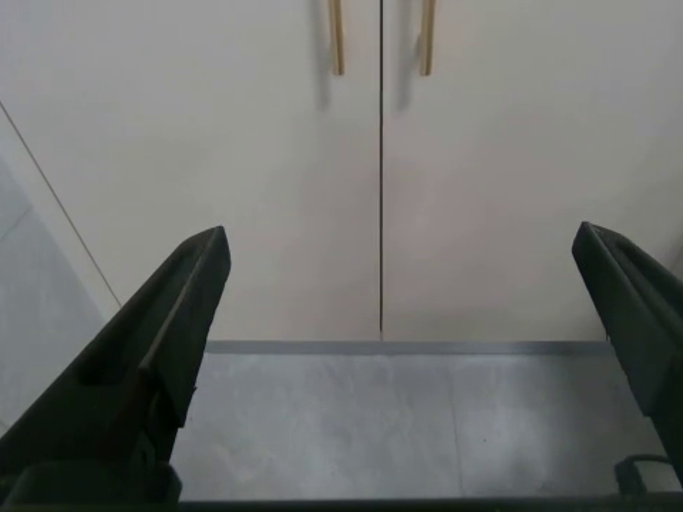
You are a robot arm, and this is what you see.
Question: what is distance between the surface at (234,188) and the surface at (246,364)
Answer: ~40.1 centimeters

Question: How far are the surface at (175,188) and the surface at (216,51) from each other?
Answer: ~16.9 centimeters

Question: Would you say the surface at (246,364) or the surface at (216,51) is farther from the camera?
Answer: the surface at (246,364)

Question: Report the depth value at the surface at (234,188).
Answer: ~53.7 centimeters

